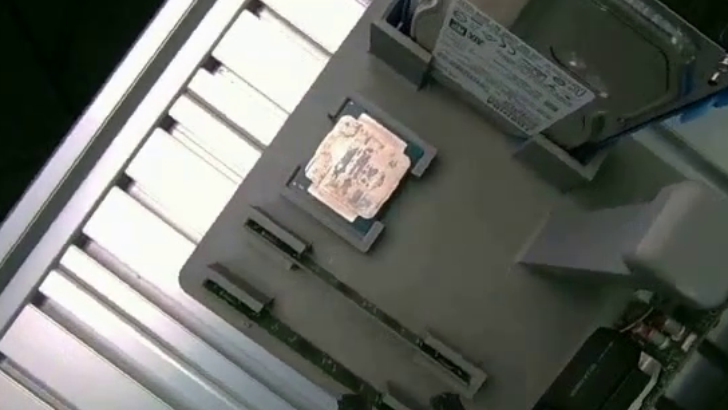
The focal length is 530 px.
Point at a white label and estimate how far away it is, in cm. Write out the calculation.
Pixel: (478, 55)
Opposite edges: (442, 28), (565, 116)
Size in pixels = √((565 − 442)² + (116 − 28)²) = 151 px
Real size ≈ 6.1 cm
Depth = focal length × real size ÷ size in pixels = 530 × 6.1 ÷ 151 = 21.4 cm
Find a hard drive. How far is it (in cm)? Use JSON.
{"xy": [580, 30], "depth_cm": 15.7}
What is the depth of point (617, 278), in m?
0.17
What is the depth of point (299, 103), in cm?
27.9
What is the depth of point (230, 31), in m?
0.28
